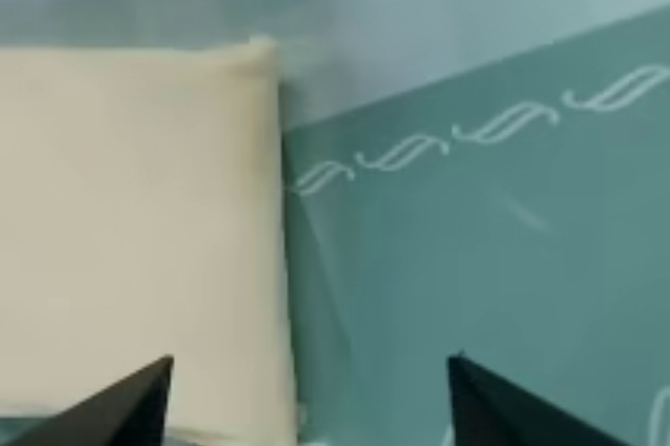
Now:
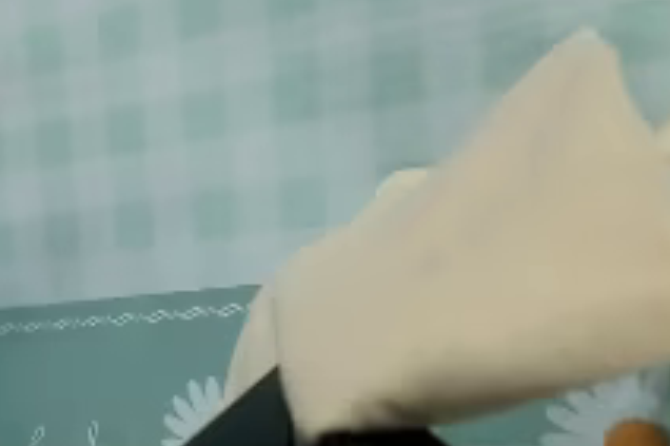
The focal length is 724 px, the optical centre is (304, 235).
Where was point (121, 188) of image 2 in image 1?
out of view
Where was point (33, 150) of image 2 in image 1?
out of view
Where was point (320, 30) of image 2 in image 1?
out of view
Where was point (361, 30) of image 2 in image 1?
out of view
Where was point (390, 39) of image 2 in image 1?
out of view
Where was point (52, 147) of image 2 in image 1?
out of view
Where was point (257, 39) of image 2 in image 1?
out of view
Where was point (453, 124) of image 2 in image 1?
out of view
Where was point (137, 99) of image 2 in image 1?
out of view
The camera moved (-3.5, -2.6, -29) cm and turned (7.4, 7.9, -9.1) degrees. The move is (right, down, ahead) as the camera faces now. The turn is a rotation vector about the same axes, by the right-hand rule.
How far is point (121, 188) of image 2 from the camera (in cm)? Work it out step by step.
In image 1: out of view, so can't triangulate
Depth by eye ≈ 61.9 cm
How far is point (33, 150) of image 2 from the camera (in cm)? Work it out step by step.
In image 1: out of view, so can't triangulate
Depth by eye ≈ 65.2 cm
